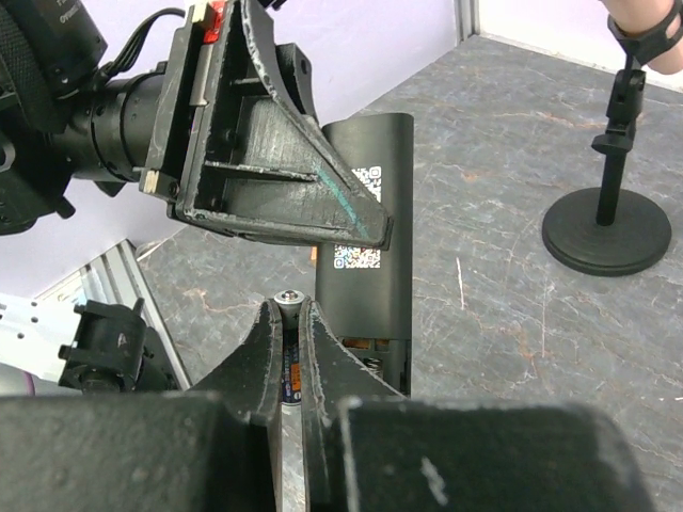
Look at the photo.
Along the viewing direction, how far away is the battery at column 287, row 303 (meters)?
0.137

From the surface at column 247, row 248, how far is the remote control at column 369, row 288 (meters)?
0.490

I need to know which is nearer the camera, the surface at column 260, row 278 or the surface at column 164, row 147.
surface at column 164, row 147

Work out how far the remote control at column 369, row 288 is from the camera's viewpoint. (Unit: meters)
0.179

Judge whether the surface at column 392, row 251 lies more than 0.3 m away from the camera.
no

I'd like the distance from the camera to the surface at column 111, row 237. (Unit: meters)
0.717

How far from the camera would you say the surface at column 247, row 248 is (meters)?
0.647

